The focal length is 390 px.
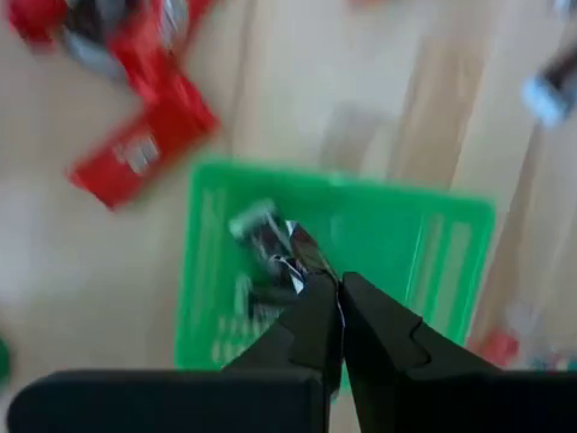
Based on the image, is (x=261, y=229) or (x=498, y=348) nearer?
(x=261, y=229)

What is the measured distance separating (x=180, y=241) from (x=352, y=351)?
18.0 centimetres

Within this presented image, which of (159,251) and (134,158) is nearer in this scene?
(134,158)

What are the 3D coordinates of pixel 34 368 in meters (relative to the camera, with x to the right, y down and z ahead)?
(-0.166, 0.100, 0.257)

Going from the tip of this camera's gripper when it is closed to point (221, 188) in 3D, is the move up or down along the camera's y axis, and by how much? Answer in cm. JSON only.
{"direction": "up", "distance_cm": 3.6}

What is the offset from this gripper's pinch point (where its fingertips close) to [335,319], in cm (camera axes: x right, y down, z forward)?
(-0.4, 0.1, -2.8)

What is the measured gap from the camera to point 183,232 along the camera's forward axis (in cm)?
24.5

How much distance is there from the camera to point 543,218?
253 mm

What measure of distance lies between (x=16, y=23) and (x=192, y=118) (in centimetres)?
9.5

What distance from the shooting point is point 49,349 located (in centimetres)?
25.5

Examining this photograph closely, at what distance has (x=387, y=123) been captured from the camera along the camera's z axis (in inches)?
9.36

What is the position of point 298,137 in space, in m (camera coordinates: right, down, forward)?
(0.006, -0.048, 0.237)

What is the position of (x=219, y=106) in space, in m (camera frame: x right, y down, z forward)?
(-0.041, -0.065, 0.232)

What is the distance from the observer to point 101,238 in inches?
9.58

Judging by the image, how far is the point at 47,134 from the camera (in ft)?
0.756

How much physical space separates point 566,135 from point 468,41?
0.294ft

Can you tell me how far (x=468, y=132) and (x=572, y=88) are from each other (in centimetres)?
6.5

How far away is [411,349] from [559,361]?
0.944 ft

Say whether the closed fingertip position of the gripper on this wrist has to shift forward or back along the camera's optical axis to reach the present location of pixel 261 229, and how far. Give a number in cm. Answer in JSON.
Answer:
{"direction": "forward", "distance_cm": 12.4}

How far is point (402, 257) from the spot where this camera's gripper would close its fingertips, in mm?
156

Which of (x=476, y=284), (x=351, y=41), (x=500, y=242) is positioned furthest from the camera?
(x=500, y=242)

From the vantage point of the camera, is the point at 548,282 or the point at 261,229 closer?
the point at 261,229

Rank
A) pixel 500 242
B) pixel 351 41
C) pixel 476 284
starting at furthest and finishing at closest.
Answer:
1. pixel 500 242
2. pixel 351 41
3. pixel 476 284

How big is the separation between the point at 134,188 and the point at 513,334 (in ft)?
0.888

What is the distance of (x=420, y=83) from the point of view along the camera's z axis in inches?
9.22

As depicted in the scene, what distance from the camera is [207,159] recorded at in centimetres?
23.7

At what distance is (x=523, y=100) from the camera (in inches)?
9.38
